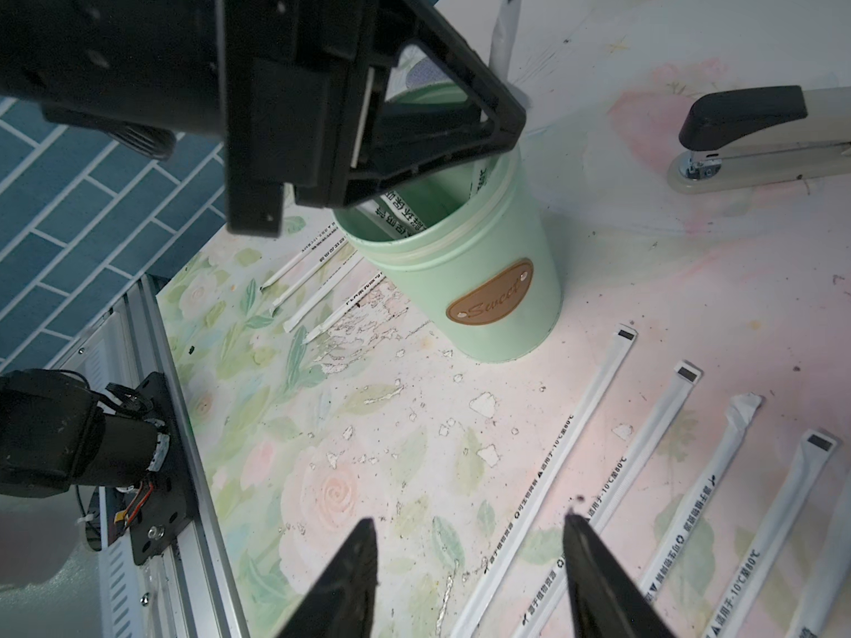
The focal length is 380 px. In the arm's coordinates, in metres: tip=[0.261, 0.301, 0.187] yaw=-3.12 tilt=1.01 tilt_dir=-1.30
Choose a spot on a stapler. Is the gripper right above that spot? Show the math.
Stapler: at (756, 135)
Spot straight below the gripper: (562, 535)
Gap right in the image ≈ 0.161 m
Gap up in the image ≈ 0.220 m
Image right, in the arm's axes = (cos(yaw), sin(yaw)) = (cos(-3.12), sin(-3.12)) = (-1.000, -0.022)
Image up, in the arm's axes = (-sin(yaw), cos(yaw)) = (0.022, -1.000)
Move = gap right * image right + gap up * image up = 0.161 * (-1.000, -0.022) + 0.220 * (0.022, -1.000) = (-0.156, -0.224) m
New position = tip + move = (0.261, 0.301) + (-0.156, -0.224) = (0.105, 0.077) m
Length of the move = sqrt((-0.156)^2 + (-0.224)^2) = 0.273 m
Lined up (within 0.02 m)? 0.273 >= 0.02, so no
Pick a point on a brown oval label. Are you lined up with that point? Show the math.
Brown oval label: at (497, 297)
Spot straight below the gripper: (562, 535)
Gap right in the image ≈ -0.014 m
Gap up in the image ≈ 0.121 m
Image right, in the arm's axes = (cos(yaw), sin(yaw)) = (cos(-3.12), sin(-3.12)) = (-1.000, -0.022)
Image up, in the arm's axes = (-sin(yaw), cos(yaw)) = (0.022, -1.000)
Move = gap right * image right + gap up * image up = -0.014 * (-1.000, -0.022) + 0.121 * (0.022, -1.000) = (0.017, -0.121) m
New position = tip + move = (0.261, 0.301) + (0.017, -0.121) = (0.278, 0.180) m
Length of the move = sqrt(0.017^2 + (-0.121)^2) = 0.122 m
Lined up (within 0.02 m)? 0.122 >= 0.02, so no
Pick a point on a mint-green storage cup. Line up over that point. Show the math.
Mint-green storage cup: at (474, 267)
Spot straight below the gripper: (562, 535)
Gap right in the image ≈ -0.017 m
Gap up in the image ≈ 0.122 m
Image right, in the arm's axes = (cos(yaw), sin(yaw)) = (cos(-3.12), sin(-3.12)) = (-1.000, -0.022)
Image up, in the arm's axes = (-sin(yaw), cos(yaw)) = (0.022, -1.000)
Move = gap right * image right + gap up * image up = -0.017 * (-1.000, -0.022) + 0.122 * (0.022, -1.000) = (0.020, -0.122) m
New position = tip + move = (0.261, 0.301) + (0.020, -0.122) = (0.281, 0.179) m
Length of the move = sqrt(0.020^2 + (-0.122)^2) = 0.124 m
Lined up before moving (within 0.02 m)? 0.124 >= 0.02, so no
